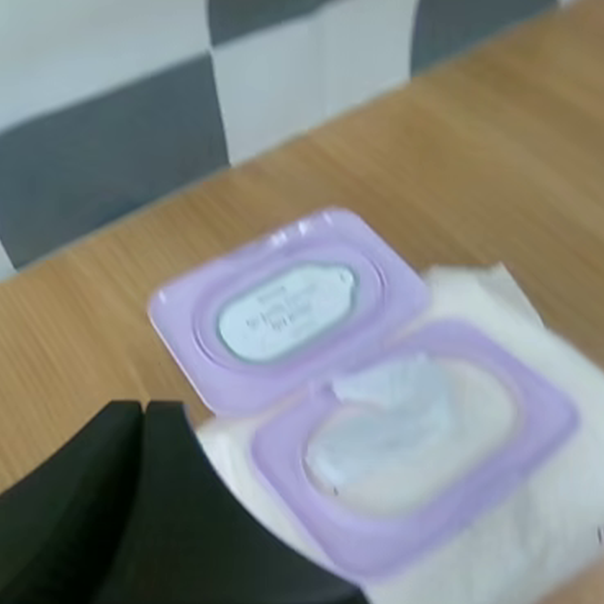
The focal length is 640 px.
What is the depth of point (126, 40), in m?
0.328
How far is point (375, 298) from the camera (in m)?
0.268
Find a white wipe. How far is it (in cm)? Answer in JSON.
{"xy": [462, 591], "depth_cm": 21.0}
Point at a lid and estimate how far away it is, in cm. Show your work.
Position in the image: (259, 321)
Endpoints: (182, 368), (385, 246)
Span in pixels = √((385 − 182)² + (368 − 246)²) = 237 px
Physical span ≈ 10.4 cm
Depth = focal length × physical span ÷ span in pixels = 640 × 10.4 ÷ 237 = 28.1 cm
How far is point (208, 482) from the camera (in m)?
0.084
